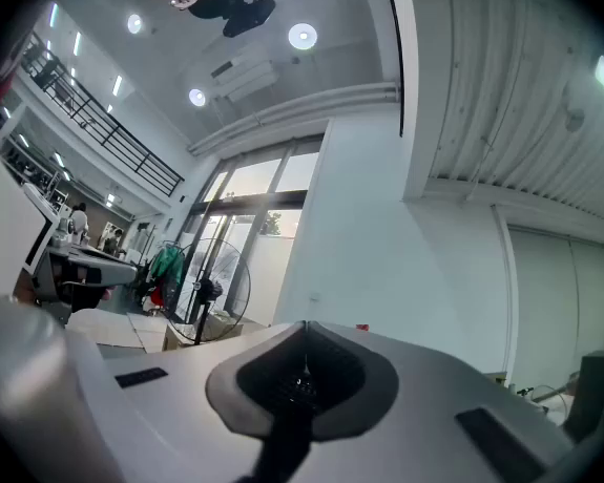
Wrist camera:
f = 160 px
[request] Along the viewing direction, how far away is point column 393, row 298? No need to be exact. Don't use digits.
[reply] one hundred twenty-three centimetres
[request] From the camera, how far is point column 230, row 183? No need to be exact. Don't use digits.
[reply] three hundred sixty-two centimetres
[request] Point column 365, row 250 — depth? No need to be exact. Don't use digits.
[reply] one hundred fifty-one centimetres
[request] In this picture, how far from the camera is point column 431, row 316? No need to be exact. Don't use digits.
[reply] one hundred four centimetres
